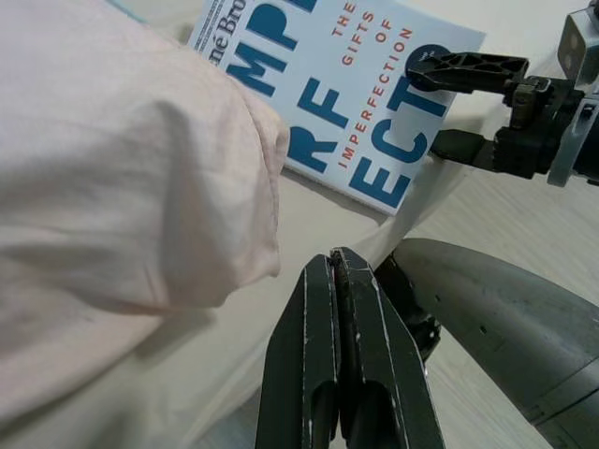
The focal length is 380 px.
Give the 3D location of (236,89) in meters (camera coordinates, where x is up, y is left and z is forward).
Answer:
(0.065, 0.031, 0.183)

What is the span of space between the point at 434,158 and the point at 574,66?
0.108 meters

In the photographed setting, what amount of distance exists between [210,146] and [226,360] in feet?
0.416

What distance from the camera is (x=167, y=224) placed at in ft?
0.532

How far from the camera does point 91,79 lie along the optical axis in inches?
5.49

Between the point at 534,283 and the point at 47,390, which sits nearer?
the point at 47,390

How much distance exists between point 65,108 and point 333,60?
0.670 ft

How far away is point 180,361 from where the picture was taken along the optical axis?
20.9 centimetres

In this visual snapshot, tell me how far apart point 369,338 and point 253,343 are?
0.562 ft

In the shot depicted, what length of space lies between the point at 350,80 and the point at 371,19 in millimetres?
48

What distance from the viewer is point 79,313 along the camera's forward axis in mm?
167

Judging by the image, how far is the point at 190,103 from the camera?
15.7 cm

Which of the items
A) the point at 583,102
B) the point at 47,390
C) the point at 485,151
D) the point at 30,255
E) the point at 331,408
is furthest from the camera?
the point at 485,151

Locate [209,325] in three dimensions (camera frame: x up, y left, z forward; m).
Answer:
(-0.057, 0.053, 0.220)

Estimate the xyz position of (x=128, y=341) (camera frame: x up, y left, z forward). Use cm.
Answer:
(-5.6, 8.2, 18.4)

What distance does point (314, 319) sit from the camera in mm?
76

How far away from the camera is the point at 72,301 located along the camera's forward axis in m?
0.160

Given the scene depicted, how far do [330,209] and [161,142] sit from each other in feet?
0.509

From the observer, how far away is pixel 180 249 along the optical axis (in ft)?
0.548

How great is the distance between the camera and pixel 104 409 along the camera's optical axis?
0.624 feet

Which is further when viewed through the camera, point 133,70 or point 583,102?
point 583,102

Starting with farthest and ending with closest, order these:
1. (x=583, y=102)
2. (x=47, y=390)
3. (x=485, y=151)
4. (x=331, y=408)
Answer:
(x=485, y=151) > (x=583, y=102) > (x=47, y=390) > (x=331, y=408)

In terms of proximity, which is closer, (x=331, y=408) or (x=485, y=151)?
(x=331, y=408)
